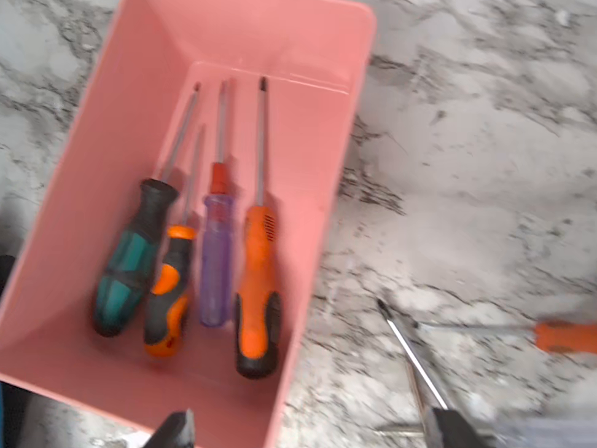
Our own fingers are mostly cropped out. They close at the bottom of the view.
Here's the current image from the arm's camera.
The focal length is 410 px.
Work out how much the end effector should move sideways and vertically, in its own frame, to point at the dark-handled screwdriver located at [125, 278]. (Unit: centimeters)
left by 11.2, down by 6.7
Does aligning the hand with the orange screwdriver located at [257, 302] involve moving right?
No.
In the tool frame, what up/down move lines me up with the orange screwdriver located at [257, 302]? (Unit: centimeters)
down by 7.5
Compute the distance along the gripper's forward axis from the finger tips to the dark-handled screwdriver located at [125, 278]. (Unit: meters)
0.149
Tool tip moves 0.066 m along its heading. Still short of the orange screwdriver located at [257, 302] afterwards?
Yes.
